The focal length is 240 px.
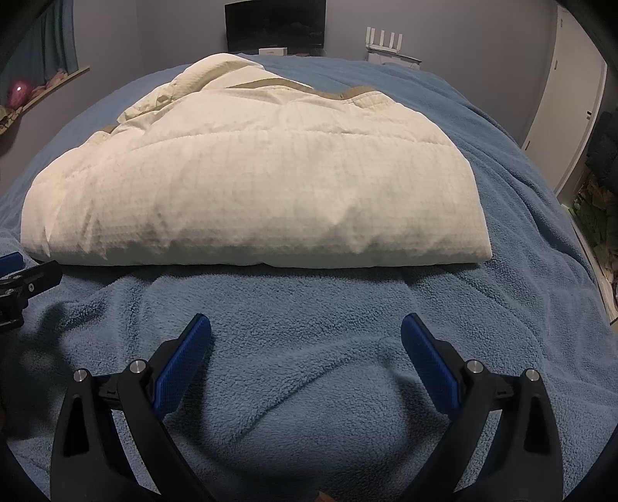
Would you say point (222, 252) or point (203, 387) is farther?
point (222, 252)

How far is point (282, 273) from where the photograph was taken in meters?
0.175

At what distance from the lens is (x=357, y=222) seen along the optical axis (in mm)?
162

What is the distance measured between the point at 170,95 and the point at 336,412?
45.8cm

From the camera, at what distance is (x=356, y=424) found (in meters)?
0.108

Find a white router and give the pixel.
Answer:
(386, 48)

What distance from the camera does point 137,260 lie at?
16.1cm

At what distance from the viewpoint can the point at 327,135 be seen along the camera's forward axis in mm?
172

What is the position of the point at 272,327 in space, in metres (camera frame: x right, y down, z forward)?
(-0.022, 0.050, 0.148)

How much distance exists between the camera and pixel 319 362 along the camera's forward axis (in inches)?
5.29

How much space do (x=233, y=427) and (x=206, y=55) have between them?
2.330 meters

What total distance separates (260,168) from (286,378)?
0.136 meters

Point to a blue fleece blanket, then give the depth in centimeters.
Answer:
[309,379], 12.7 centimeters

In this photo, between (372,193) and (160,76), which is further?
(160,76)

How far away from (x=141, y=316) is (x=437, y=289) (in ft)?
0.764

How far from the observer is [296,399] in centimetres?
11.9

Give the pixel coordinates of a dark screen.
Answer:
(276, 23)

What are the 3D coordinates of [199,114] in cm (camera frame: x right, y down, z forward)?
(-9.9, -12.4, 17.9)

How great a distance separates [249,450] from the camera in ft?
0.322

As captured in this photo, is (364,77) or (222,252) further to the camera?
(364,77)
